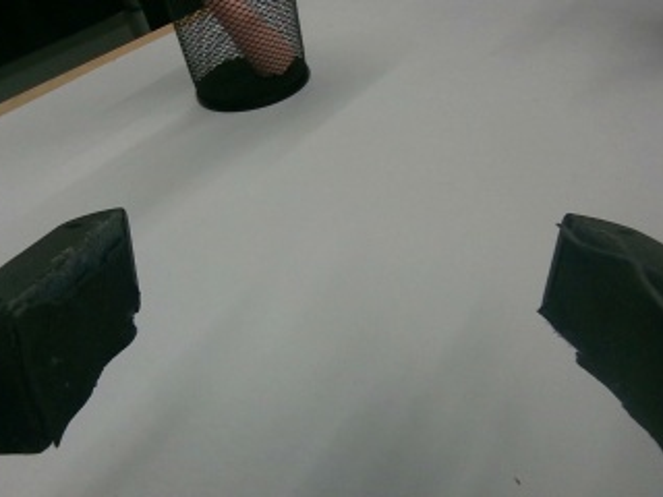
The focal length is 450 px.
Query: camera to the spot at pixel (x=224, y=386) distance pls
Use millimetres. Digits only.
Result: 149
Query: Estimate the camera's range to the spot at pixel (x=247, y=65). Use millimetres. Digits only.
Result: 285
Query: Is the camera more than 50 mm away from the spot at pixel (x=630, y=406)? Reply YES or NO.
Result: YES
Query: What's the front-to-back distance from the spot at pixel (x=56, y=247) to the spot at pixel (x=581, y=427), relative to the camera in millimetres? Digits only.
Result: 52
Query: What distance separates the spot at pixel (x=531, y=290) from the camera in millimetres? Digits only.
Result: 163
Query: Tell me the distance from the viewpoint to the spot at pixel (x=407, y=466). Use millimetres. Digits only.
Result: 125
